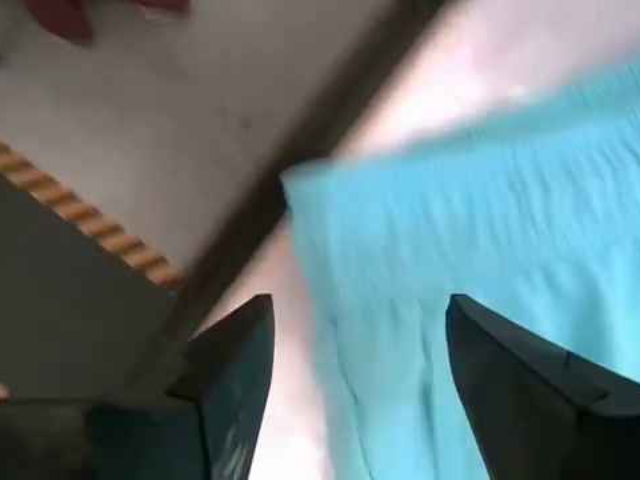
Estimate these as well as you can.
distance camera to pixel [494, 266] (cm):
16.3
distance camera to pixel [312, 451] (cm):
16.8
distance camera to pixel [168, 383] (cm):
6.1
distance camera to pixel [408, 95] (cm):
17.0
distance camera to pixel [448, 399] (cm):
16.3
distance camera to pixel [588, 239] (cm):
16.3
